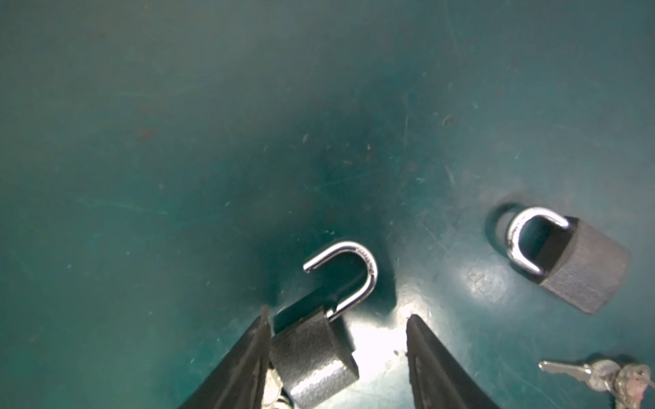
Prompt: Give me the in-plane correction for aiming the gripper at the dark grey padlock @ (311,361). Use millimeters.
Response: 11 mm left, then 16 mm down.

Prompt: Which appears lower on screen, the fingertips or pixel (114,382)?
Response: Pixel (114,382).

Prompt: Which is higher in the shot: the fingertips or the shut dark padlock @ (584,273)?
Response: The shut dark padlock @ (584,273).

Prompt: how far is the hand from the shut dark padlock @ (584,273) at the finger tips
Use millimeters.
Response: 107 mm.

